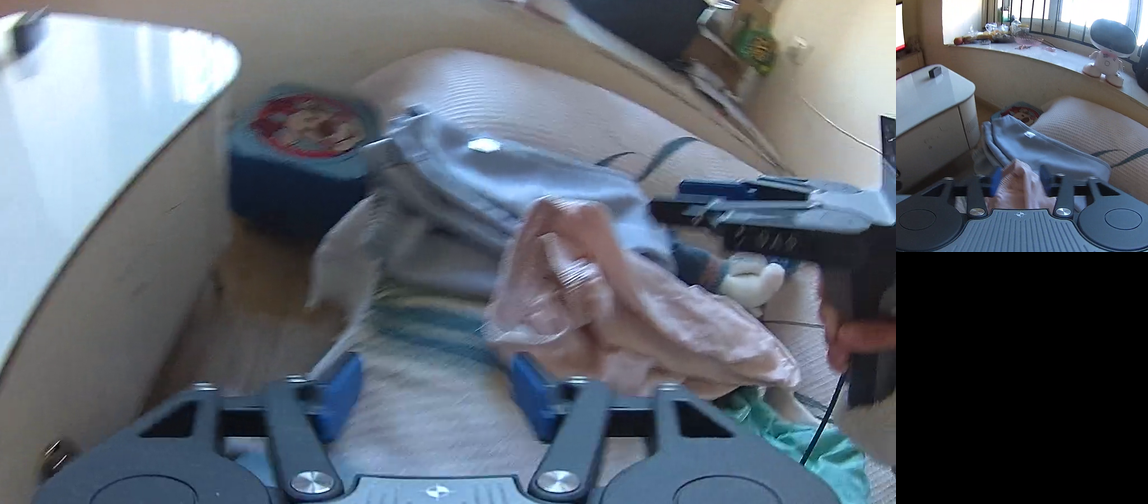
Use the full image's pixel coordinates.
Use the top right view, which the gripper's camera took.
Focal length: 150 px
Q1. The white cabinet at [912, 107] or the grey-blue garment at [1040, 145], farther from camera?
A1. the white cabinet

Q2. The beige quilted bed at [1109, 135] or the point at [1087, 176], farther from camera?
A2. the beige quilted bed at [1109, 135]

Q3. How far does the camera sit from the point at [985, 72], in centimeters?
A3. about 96.6 centimeters

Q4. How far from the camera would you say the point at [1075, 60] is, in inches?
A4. about 30.3 inches

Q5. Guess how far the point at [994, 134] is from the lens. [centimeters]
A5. about 34.1 centimeters

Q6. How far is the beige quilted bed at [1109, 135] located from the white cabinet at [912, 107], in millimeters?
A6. about 667 millimeters

